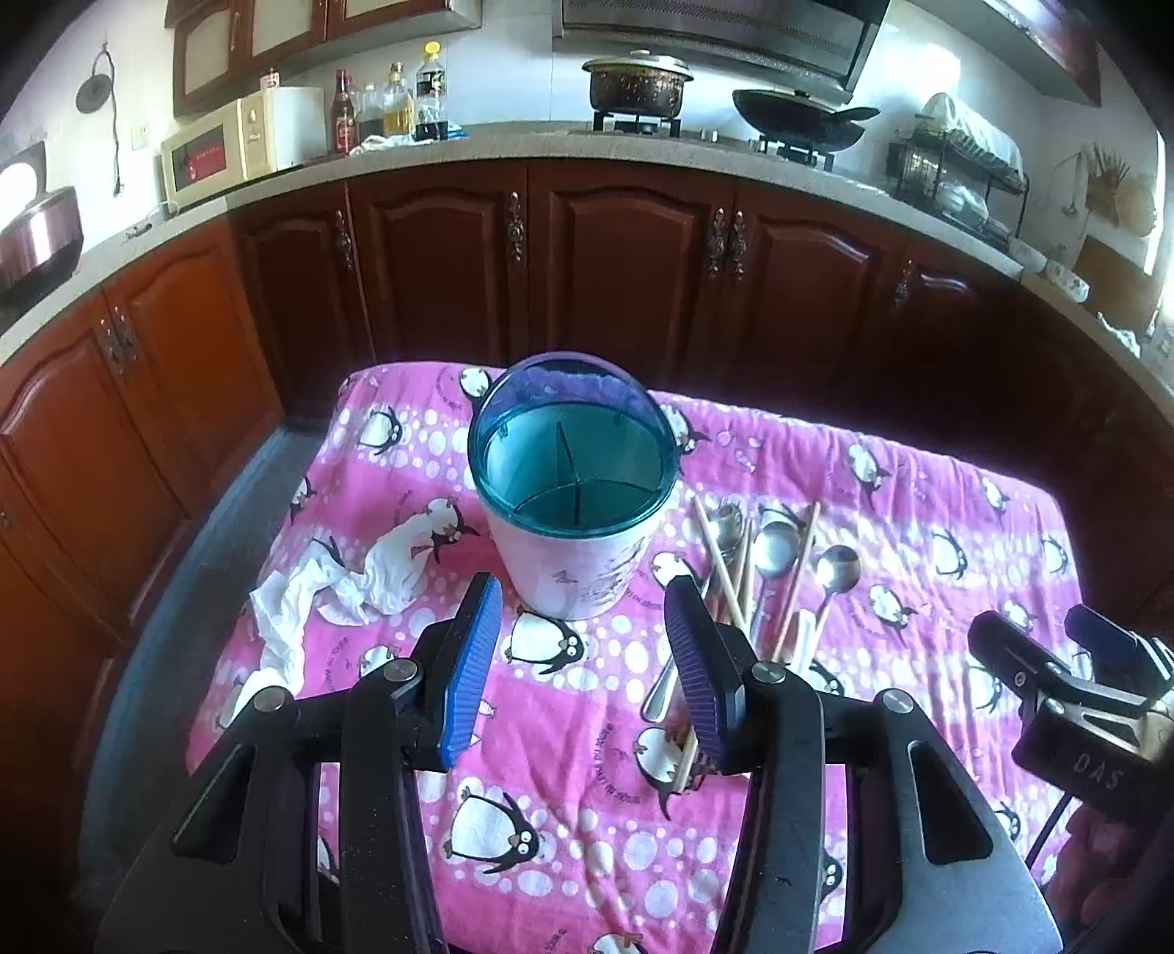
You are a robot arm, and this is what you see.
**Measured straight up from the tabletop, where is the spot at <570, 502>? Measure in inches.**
3.3 inches

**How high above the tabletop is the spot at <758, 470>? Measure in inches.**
1.0 inches

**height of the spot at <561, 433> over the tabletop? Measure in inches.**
3.6 inches

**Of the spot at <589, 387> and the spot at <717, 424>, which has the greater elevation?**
the spot at <589, 387>

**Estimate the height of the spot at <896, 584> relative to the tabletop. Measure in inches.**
0.0 inches

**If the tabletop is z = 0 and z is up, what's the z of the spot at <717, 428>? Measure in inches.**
1.8 inches

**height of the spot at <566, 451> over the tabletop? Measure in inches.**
3.2 inches

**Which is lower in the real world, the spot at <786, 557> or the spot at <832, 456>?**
the spot at <786, 557>

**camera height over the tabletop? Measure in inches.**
11.1 inches

